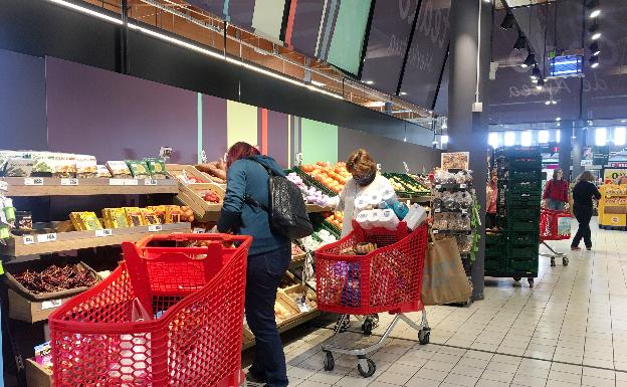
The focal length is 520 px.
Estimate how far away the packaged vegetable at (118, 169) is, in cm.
351.4
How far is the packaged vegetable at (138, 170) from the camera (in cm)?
369.9
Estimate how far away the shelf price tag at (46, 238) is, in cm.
277.5
